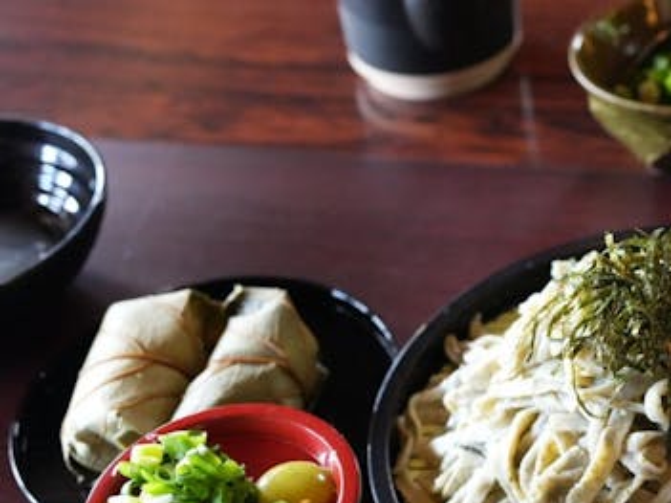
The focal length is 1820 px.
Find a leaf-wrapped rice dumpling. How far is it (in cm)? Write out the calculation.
Pixel: (136, 373)
Endpoints: (67, 463), (199, 293)
Apparent span = sqrt((199 - 67)^2 + (463 - 293)^2) = 215 px
Physical span: about 8.1 cm
Distance = focal length * physical span / apparent span = 1820 * 8.1 / 215 = 68.6 cm
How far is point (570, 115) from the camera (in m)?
0.872
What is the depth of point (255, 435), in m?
0.609
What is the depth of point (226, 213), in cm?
82.9
